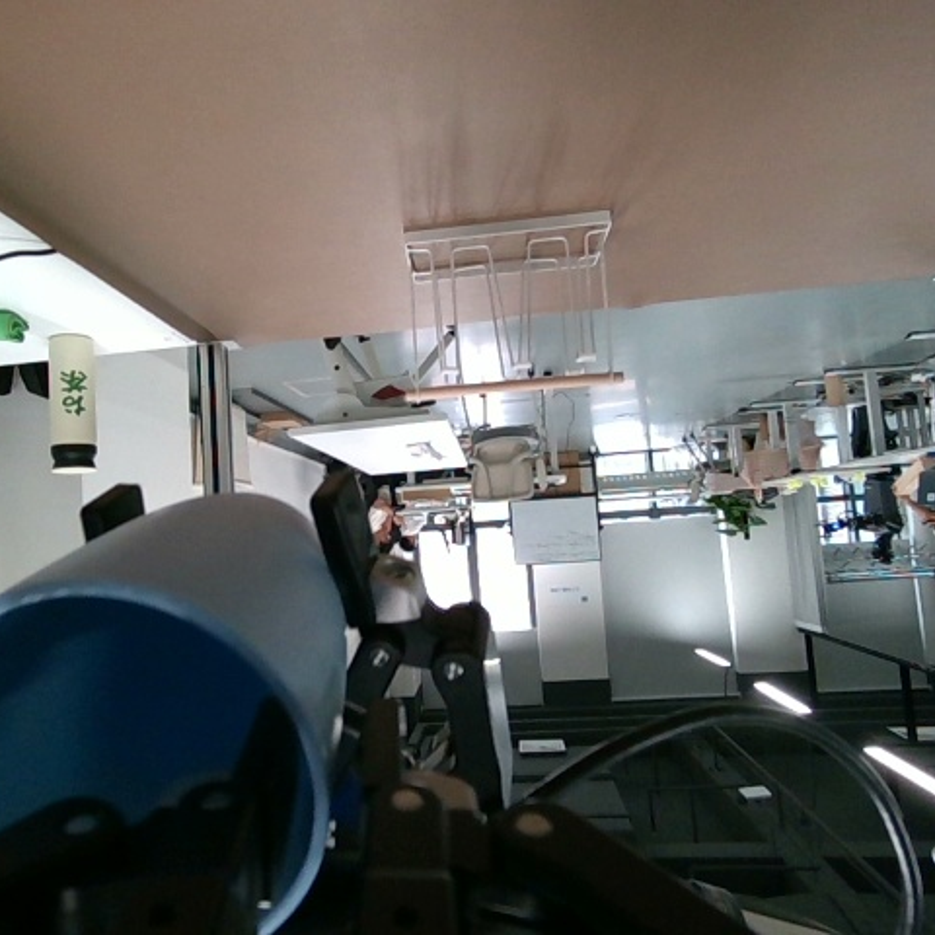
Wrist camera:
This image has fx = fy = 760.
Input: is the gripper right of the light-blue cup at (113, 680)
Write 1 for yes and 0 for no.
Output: 1
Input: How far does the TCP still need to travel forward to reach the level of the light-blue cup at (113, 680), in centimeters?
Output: 3 cm
